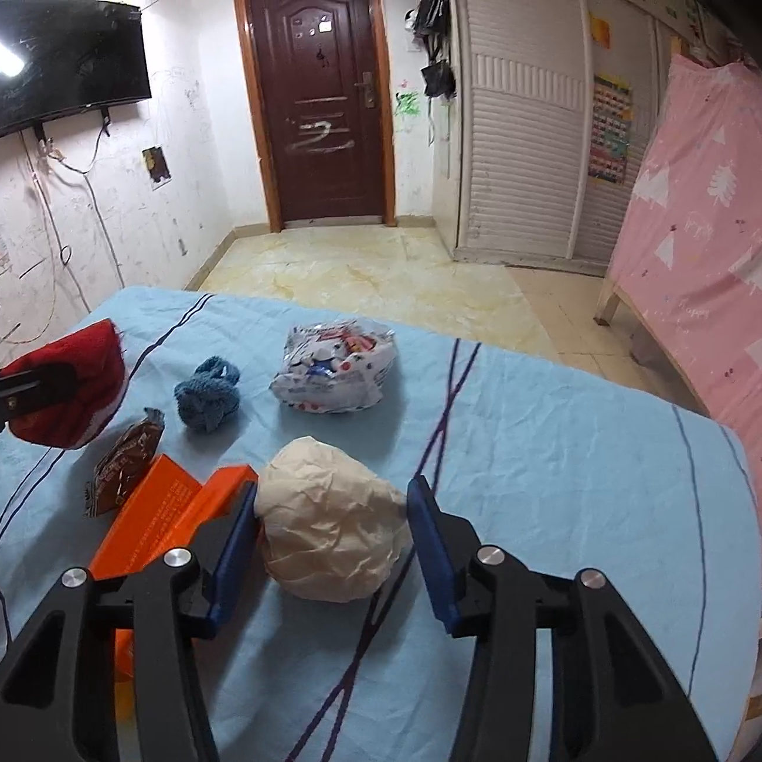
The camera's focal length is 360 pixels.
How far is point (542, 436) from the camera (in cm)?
16.4
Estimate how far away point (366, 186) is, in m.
2.163
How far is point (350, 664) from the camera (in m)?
0.104
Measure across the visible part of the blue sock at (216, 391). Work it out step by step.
Actual span ≈ 4.0 cm
Edge pixels: (182, 422), (239, 371)
Span in the image = √((239 − 182)² + (422 − 371)²) = 76 px
